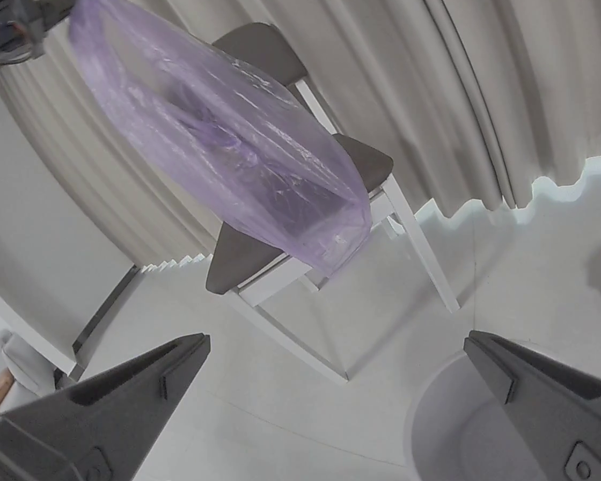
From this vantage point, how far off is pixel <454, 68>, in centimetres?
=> about 47.3 centimetres
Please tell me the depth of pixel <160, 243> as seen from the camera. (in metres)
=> about 1.922 metres
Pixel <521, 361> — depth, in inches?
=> about 2.3 inches
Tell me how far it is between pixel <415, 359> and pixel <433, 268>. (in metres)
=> about 0.231 metres
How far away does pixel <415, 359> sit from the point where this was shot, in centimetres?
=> about 59.2 centimetres
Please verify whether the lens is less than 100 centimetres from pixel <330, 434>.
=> yes
